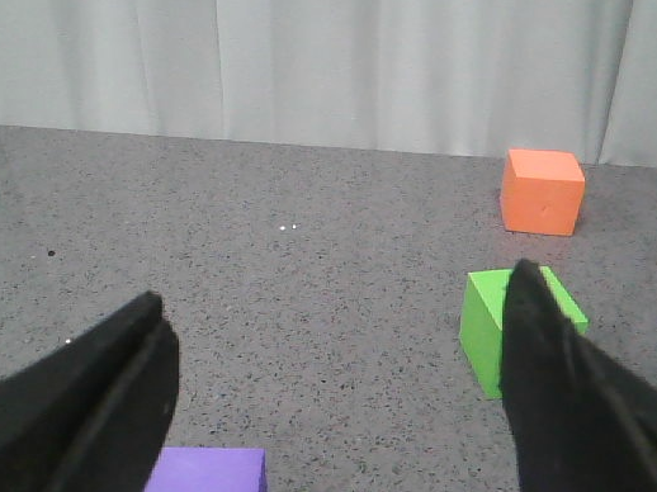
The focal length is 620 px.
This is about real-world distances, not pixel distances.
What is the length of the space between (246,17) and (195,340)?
376 millimetres

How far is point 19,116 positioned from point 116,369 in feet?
2.596

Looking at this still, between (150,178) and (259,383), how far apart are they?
1.069 ft

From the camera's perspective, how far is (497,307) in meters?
0.408

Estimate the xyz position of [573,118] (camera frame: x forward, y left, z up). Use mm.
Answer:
(690, -278, 144)

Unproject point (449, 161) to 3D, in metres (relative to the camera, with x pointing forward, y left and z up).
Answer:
(0.713, -0.141, 0.098)

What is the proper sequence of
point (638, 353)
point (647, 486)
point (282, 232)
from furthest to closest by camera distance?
point (282, 232) > point (638, 353) > point (647, 486)

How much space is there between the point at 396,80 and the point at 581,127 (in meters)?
0.218

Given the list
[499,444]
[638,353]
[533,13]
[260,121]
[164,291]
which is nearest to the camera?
[499,444]

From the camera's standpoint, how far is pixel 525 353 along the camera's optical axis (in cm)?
10.3

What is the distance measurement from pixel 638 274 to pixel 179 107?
52.7 cm

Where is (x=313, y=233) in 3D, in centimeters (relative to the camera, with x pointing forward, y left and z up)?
(58.9, 1.4, 1.1)

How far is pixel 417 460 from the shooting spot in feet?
1.269

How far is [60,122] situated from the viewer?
30.50 inches

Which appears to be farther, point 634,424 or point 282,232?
point 282,232

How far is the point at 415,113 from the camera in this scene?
27.94 inches

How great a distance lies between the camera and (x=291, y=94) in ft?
2.345

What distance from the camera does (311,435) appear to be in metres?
0.402

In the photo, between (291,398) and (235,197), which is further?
(235,197)

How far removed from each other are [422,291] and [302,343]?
115 mm

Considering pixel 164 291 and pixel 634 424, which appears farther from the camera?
pixel 164 291

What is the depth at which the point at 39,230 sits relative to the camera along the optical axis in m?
0.593

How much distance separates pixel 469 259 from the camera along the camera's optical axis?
555mm
